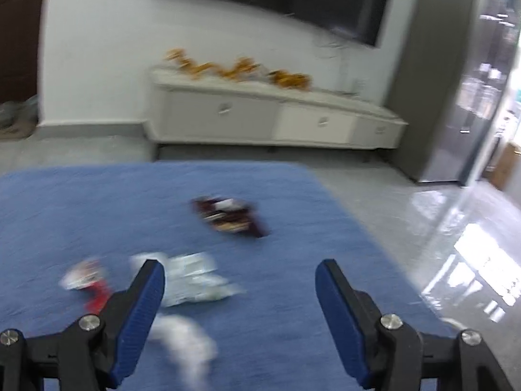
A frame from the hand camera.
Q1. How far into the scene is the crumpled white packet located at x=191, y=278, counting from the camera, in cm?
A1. 27.4

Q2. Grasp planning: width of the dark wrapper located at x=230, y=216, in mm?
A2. 46

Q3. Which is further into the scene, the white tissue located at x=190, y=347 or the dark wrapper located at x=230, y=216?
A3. dark wrapper

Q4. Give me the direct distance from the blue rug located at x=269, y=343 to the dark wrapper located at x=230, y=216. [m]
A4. 0.172

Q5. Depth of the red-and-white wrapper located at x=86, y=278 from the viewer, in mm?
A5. 261

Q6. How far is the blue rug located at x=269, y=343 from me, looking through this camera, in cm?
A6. 26.6

